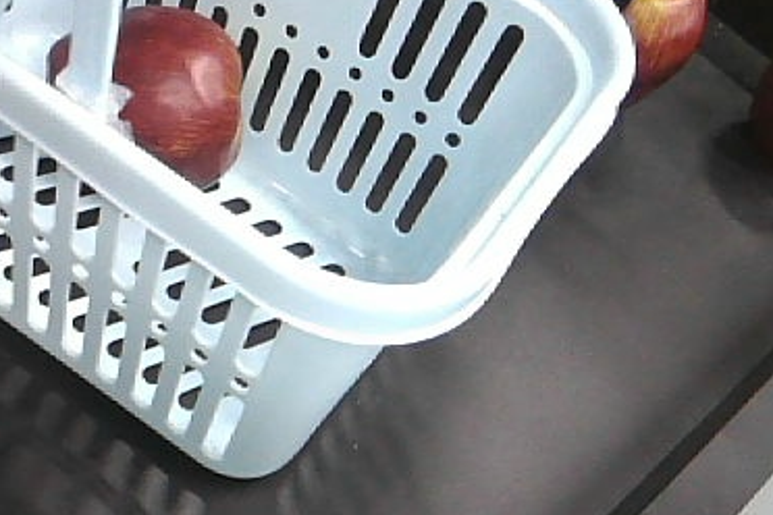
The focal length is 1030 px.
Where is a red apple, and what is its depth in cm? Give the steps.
Pixel: (177, 61)
Endpoints: (128, 94), (239, 98)
Size in the image = sqrt((239 - 128)^2 + (98 - 94)^2) = 111 px
True size: about 4.5 cm
Depth = focal length * true size / size in the image = 1030 * 4.5 / 111 = 41.8 cm
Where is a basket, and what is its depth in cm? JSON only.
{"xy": [472, 90], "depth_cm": 41.8}
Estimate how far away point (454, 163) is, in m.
0.425
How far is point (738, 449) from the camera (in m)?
0.393
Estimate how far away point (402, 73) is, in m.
0.427
